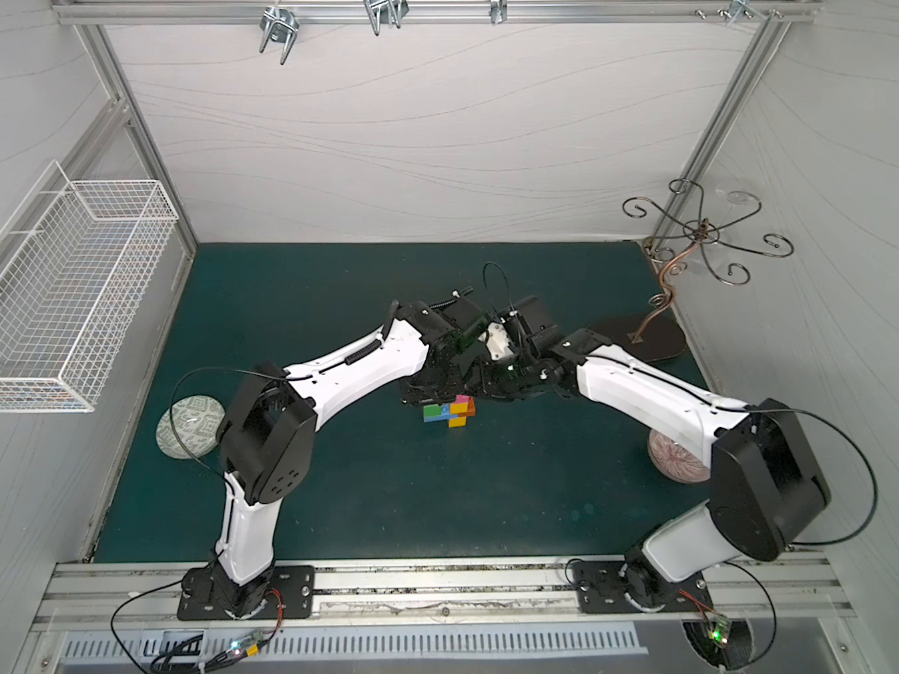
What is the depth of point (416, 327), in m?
0.620
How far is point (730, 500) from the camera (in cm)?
45.8
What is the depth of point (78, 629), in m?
0.723
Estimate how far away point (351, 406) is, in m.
0.561
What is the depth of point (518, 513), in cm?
83.2
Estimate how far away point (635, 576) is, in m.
0.664
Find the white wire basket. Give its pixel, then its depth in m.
(42, 321), 0.695 m
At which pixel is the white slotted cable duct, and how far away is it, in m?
(281, 641), 0.713 m
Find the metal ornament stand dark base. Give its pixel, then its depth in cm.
(641, 335), 102.9 cm
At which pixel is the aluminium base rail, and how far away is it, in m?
(756, 589), 0.689 m
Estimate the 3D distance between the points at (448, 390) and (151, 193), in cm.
55.1
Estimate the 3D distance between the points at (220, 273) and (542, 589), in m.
0.951
